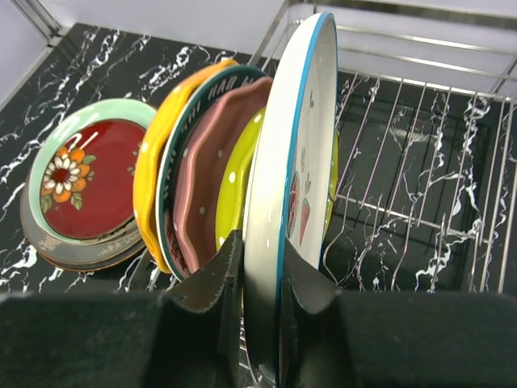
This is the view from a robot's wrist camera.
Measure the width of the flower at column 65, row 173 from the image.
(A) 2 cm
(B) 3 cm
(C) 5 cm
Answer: C
